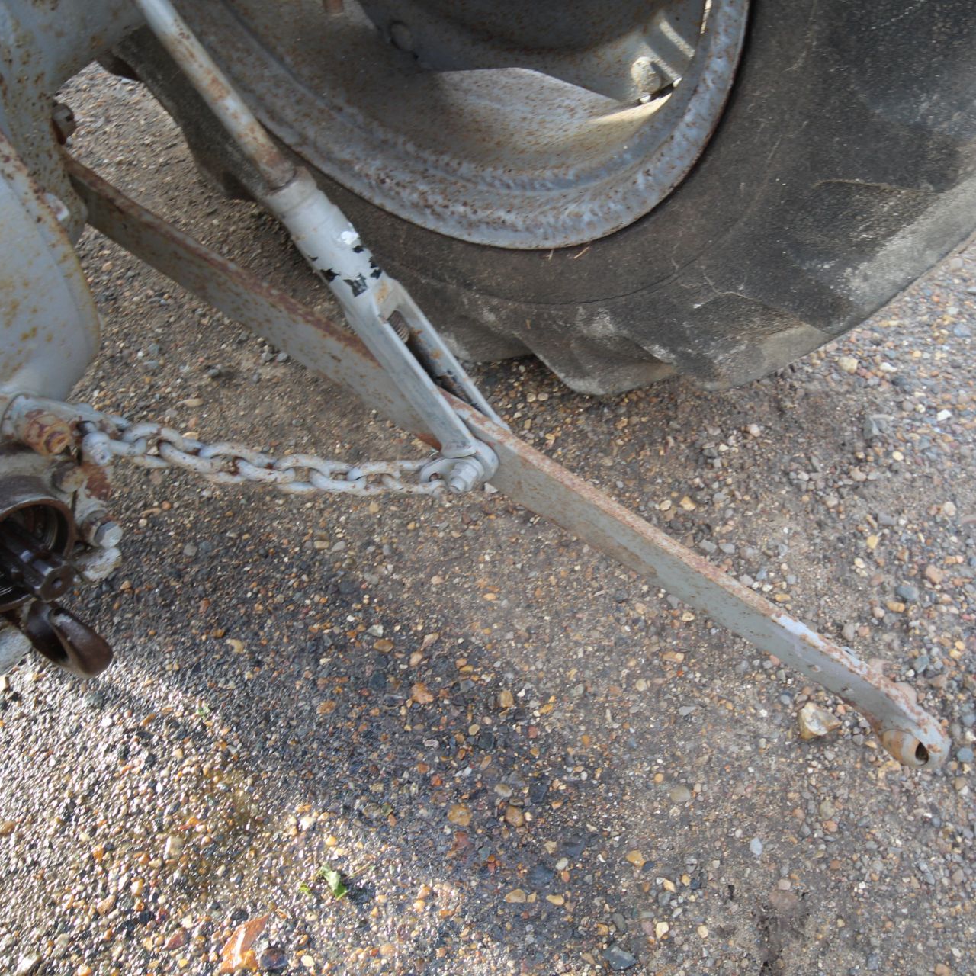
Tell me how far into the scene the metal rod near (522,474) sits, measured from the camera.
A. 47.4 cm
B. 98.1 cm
B. 98.1 cm

